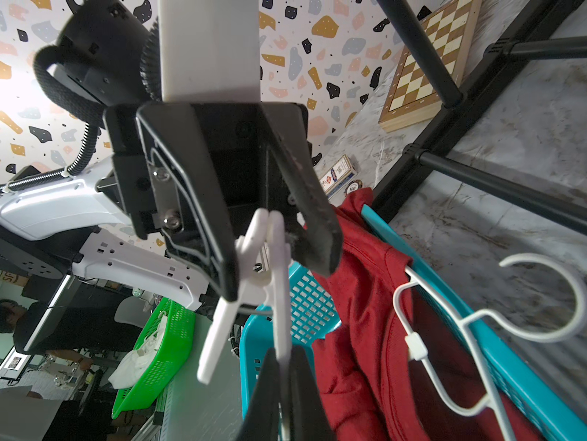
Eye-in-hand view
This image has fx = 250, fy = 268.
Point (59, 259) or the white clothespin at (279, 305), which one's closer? The white clothespin at (279, 305)
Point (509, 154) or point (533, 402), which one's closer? Point (533, 402)
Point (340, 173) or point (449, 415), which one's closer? Point (449, 415)
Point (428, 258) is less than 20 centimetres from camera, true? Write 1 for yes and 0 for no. 0
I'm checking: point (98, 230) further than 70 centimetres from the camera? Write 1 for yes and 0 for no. 0
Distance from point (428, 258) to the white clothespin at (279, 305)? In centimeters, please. 29.6 centimetres
